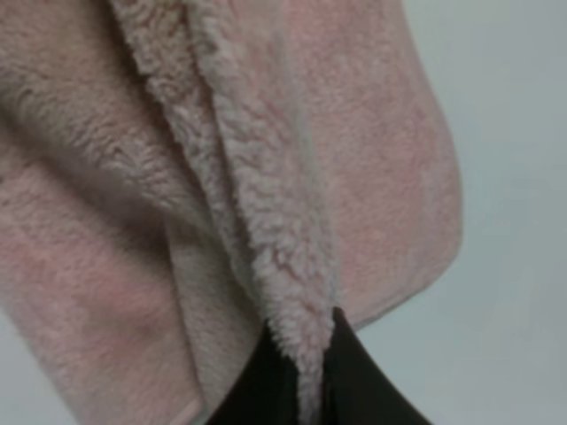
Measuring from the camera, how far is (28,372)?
194mm

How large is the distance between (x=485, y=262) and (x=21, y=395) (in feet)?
0.640

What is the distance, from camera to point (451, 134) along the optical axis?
8.71 inches

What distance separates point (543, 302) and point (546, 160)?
6.6 centimetres

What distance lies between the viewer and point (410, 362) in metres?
0.239

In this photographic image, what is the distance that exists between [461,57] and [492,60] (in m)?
0.015

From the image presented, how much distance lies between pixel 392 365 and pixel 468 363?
0.040 metres

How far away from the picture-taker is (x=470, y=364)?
0.249 m

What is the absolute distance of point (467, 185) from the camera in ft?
0.759

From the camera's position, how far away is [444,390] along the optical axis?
9.68 inches

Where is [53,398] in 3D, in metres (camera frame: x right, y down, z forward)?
(-0.084, 0.066, 0.197)

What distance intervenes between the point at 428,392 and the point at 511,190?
97 mm

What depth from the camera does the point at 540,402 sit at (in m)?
0.261

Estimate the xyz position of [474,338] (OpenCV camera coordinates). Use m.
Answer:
(0.086, 0.056, 0.247)

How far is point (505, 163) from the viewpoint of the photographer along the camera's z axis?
0.774ft

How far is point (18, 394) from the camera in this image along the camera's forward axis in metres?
0.195

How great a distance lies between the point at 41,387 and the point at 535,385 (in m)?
0.217

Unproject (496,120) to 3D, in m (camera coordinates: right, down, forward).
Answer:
(0.091, -0.041, 0.233)
